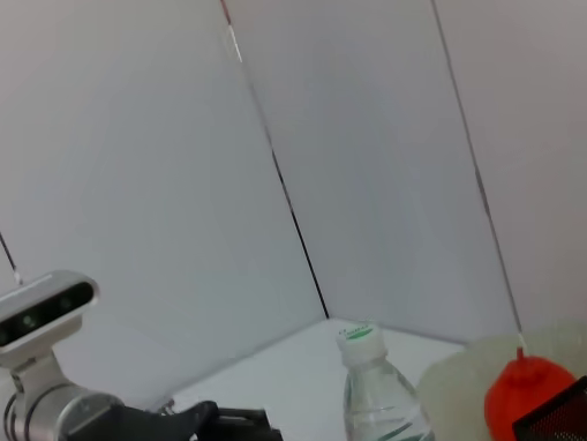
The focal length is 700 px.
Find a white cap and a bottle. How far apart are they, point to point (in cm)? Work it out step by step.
White cap: pixel (360, 343), depth ≈ 47.0 cm
Bottle: pixel (389, 430), depth ≈ 47.2 cm
Gap in the image plane ≈ 6.2 cm
Depth gap = 47.2 - 47.0 = 0.2 cm
Distance = √(gap in the image plane² + depth gap²) = √(6.2² + 0.2²) = 6.2 cm
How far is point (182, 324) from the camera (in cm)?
100.3
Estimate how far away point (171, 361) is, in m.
1.000
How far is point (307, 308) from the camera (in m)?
1.094
